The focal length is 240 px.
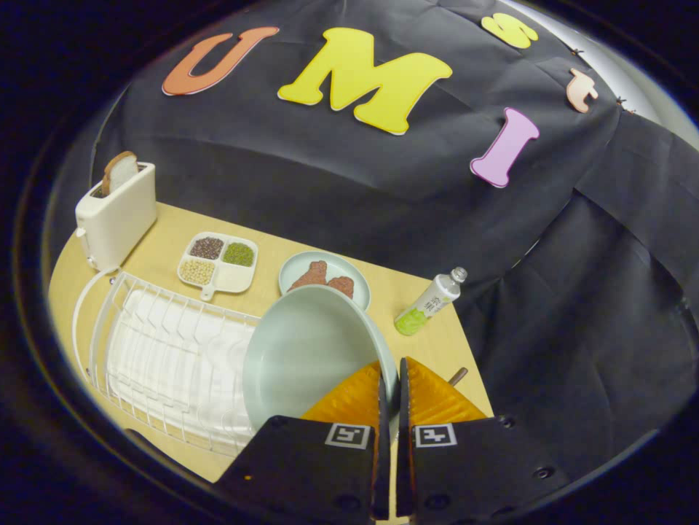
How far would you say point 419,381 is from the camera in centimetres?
10.2

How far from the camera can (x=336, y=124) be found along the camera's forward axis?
0.468 m

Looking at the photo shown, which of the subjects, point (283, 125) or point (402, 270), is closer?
point (283, 125)

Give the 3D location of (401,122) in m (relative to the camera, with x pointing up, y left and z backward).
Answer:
(0.396, -0.106, -0.468)

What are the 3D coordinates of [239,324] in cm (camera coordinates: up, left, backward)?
(-11.8, 19.7, -36.3)

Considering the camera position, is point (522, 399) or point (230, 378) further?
point (522, 399)

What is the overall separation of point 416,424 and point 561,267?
0.919 m

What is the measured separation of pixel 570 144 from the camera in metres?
0.422

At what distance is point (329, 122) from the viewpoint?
46.2 cm

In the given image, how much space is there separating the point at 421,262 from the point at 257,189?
0.581 m

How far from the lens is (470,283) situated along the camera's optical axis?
0.855 meters

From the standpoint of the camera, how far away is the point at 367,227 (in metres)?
0.676

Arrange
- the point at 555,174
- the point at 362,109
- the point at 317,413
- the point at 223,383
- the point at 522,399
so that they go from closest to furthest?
the point at 317,413
the point at 223,383
the point at 362,109
the point at 555,174
the point at 522,399

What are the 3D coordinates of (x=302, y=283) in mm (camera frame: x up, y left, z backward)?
(-49, 100, -486)

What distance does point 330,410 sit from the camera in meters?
0.083

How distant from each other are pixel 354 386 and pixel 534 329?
0.909 meters

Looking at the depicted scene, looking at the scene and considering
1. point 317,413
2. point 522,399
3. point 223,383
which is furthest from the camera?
point 522,399

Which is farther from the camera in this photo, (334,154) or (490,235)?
(490,235)

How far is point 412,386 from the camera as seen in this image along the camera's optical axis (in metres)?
0.098

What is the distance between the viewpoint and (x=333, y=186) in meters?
0.586

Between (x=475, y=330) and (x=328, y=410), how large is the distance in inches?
40.94

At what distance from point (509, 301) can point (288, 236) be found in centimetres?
87.8

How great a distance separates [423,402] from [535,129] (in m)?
0.820
